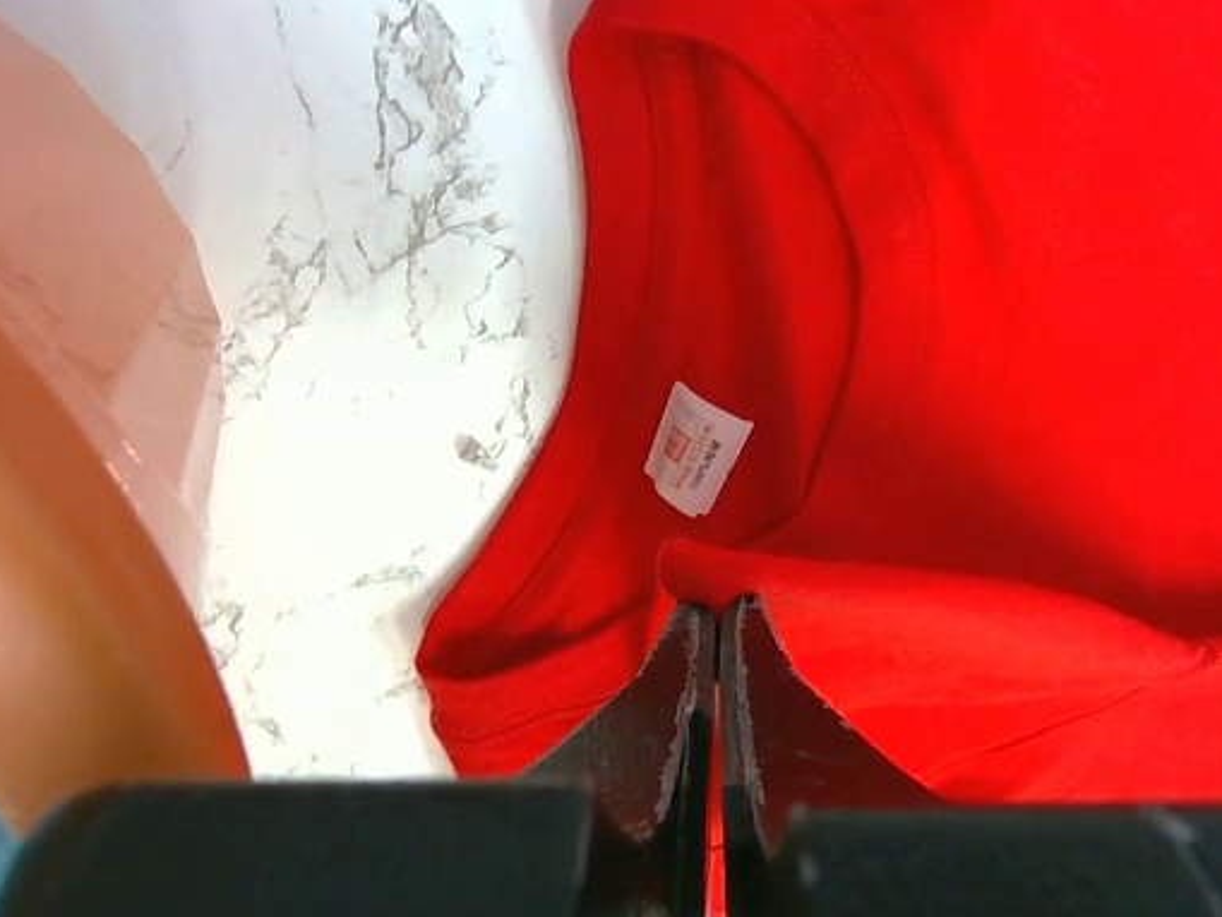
If you pull the red cloth at (1064, 238) toward the centre of the photo, on which side of it are you, right or left? Left
Were the photo reflected across its vertical midline, where would the red cloth at (1064, 238) end up, right or left? Left
